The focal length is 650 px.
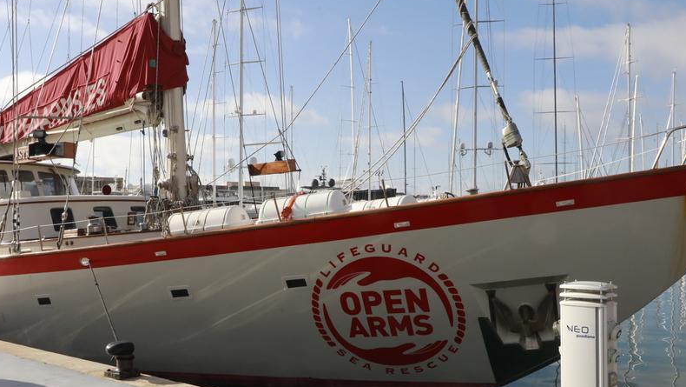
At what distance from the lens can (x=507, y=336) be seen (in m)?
6.93

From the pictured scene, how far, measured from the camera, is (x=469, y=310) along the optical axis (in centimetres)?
689

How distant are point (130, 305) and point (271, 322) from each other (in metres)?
2.04

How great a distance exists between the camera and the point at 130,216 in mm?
9642

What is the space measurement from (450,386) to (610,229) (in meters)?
2.57

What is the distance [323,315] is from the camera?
289 inches

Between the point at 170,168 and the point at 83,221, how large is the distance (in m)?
1.78

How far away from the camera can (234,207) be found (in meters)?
8.10

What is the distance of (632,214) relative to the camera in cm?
639

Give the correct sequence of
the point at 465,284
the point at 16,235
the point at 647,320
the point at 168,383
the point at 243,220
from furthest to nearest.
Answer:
the point at 647,320 > the point at 16,235 > the point at 243,220 > the point at 465,284 > the point at 168,383

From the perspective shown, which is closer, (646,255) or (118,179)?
(646,255)

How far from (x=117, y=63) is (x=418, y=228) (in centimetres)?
570

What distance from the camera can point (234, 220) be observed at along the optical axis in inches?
312

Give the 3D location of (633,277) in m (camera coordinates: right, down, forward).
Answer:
(3.02, 0.88, 6.67)

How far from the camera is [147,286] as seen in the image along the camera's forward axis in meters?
8.17

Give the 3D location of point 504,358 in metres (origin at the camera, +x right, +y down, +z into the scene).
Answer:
(1.80, 1.84, 7.08)

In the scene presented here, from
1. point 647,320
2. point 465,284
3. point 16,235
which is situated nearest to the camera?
point 465,284

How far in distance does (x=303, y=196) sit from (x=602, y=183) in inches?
130

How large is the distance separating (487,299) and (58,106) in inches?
297

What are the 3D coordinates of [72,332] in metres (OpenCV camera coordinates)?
(-3.84, 1.98, 9.08)

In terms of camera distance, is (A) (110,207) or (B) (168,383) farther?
(A) (110,207)

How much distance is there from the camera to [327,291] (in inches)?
284

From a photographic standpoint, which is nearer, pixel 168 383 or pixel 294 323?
pixel 168 383
